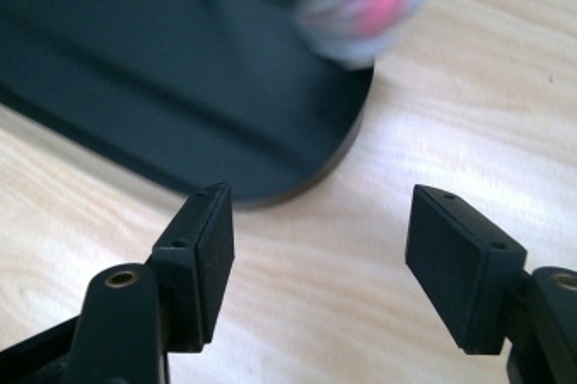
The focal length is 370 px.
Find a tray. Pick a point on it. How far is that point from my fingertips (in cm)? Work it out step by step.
Where the fingertips would meet: at (320, 221), depth: about 11.2 cm
Tray: at (142, 89), depth: about 23.4 cm
Ahead = object depth - fingertip depth = 23.4 - 11.2 = 12.2 cm
Right of the fingertips: about -10.3 cm
Down from the fingertips: about -7.6 cm
Distance = sqrt(ahead^2 + right^2 + down^2) = sqrt(12.2^2 + (-10.3)^2 + (-7.6)^2) = 17.7 cm
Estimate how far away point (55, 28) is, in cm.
25.1
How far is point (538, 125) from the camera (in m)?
0.207
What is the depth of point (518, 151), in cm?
20.5
